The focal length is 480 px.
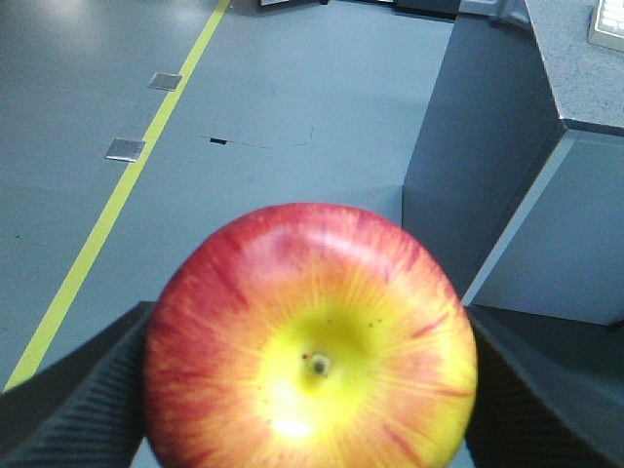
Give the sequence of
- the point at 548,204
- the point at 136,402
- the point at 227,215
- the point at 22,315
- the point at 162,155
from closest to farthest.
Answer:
the point at 136,402 < the point at 548,204 < the point at 22,315 < the point at 227,215 < the point at 162,155

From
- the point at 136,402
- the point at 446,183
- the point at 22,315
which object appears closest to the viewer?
the point at 136,402

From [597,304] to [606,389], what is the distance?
230mm

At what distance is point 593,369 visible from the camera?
1.387 meters

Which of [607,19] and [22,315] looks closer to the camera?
[607,19]

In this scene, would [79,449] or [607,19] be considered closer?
[79,449]

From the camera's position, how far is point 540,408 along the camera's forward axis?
82 millimetres

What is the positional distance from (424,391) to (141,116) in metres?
2.052

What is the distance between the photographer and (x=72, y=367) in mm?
90

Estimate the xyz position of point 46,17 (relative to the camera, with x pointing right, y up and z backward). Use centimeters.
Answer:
(-131.2, 100.8, -240.6)

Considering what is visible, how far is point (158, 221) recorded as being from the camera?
5.329 ft

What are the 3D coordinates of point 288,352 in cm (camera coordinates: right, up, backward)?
(-0.5, -2.7, -9.8)

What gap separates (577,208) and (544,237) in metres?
0.135

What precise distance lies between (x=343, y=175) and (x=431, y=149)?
50.4 cm

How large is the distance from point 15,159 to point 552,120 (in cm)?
180.7

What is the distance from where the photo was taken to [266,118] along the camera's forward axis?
2.003m

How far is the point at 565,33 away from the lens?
0.736 meters

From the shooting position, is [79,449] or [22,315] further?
[22,315]

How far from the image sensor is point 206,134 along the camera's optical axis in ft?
6.293

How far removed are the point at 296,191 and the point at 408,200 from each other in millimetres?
400

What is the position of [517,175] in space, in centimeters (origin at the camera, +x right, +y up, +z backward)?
(31.4, 6.6, -73.5)

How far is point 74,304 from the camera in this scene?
141.8cm

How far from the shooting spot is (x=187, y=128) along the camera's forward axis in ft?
6.343
